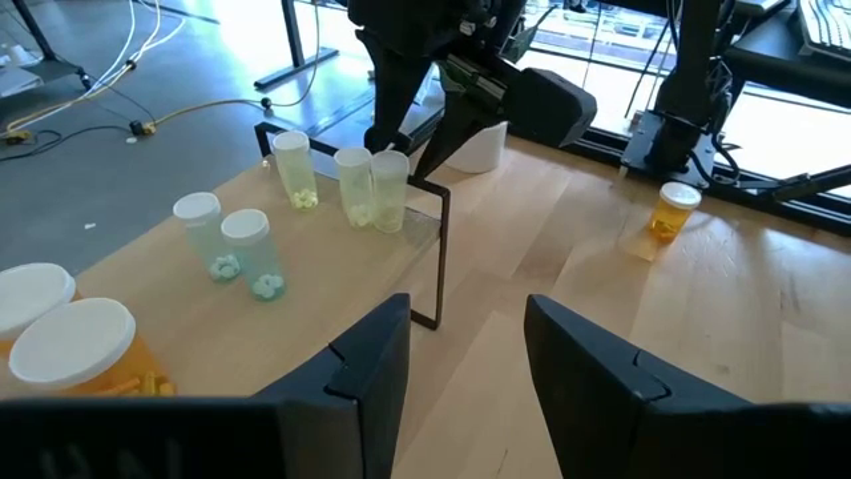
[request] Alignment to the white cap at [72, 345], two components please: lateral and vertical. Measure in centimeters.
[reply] left: 17.1 cm and down: 5.3 cm
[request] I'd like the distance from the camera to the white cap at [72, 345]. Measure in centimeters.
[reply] 19.2 cm
